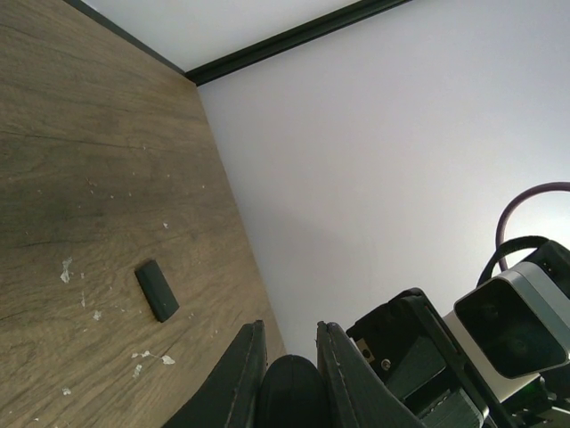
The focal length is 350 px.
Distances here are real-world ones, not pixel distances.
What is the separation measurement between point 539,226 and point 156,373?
78.5 cm

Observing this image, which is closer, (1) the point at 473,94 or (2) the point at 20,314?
(2) the point at 20,314

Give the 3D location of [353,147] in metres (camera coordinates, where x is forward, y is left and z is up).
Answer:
(0.767, -0.142, 0.152)

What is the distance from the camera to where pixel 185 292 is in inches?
17.41

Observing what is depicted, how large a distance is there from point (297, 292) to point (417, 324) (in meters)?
0.631

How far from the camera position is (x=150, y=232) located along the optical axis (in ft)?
1.347

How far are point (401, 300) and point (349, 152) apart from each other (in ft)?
1.957

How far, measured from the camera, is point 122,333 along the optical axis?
0.315 metres

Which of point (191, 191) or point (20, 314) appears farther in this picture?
point (191, 191)

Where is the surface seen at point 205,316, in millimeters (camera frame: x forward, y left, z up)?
(472, 113, -134)

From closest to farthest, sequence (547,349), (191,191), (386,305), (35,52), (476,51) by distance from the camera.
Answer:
(547,349) → (386,305) → (35,52) → (191,191) → (476,51)

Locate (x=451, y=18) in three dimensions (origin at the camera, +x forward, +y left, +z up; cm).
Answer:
(71.8, -33.8, 41.3)

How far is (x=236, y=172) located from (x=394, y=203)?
362mm

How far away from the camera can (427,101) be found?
2.423 feet

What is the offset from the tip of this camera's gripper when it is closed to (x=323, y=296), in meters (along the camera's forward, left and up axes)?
(0.717, -0.081, -0.150)

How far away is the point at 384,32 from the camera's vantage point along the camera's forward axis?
736mm

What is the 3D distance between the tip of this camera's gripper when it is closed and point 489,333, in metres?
0.125

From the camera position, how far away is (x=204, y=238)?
54.9cm

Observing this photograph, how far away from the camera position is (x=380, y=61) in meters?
0.743

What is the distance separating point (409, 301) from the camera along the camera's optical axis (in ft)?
0.672

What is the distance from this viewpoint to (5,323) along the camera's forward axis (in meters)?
0.220

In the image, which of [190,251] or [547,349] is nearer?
[547,349]

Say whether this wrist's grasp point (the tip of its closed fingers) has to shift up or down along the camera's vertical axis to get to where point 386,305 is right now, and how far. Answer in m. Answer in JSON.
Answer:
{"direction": "down", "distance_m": 0.020}

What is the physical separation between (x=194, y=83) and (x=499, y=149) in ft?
2.203

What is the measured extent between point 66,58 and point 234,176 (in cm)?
45.8

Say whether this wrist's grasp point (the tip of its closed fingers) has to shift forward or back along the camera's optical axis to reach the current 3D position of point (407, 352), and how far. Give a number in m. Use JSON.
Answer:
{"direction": "forward", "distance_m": 0.089}

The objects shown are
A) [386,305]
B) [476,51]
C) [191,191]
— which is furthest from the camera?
[476,51]
